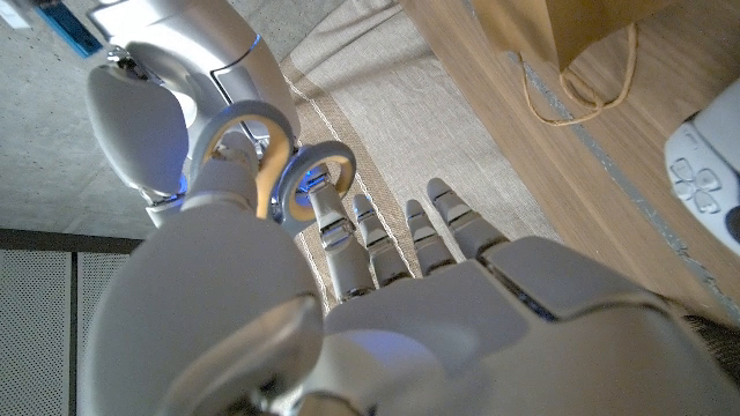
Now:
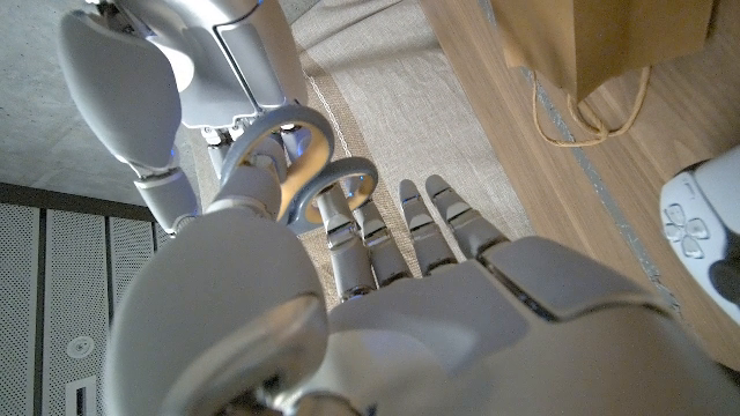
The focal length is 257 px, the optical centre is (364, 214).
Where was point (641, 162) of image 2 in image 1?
[644, 128]
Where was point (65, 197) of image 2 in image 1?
[93, 239]
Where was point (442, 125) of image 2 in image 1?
[442, 128]
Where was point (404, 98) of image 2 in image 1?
[402, 107]
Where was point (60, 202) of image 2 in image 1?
[89, 245]
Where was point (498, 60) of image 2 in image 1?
[489, 54]
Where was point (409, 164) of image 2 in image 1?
[414, 170]
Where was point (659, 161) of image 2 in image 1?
[662, 123]
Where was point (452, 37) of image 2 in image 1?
[443, 42]
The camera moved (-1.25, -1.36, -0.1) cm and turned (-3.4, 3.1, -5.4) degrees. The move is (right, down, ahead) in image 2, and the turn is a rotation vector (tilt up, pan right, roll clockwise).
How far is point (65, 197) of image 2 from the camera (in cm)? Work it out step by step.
Same point in image 1: (93, 239)
Lens distortion: small
With the camera's turn undone = (93, 239) rotated by (3.4, -3.1, 5.4) degrees = (62, 197)
Shift in x = 62 - 65 = -3 px, too small to triangulate
Depth ~ 108.2 cm
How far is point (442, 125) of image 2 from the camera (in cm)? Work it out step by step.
Same point in image 1: (442, 128)
Lens distortion: small
With the camera's turn undone = (442, 128) rotated by (3.4, -3.1, 5.4) degrees = (437, 119)
Shift in y = 119 - 125 = -6 px, too small to triangulate
Depth ~ 60.1 cm
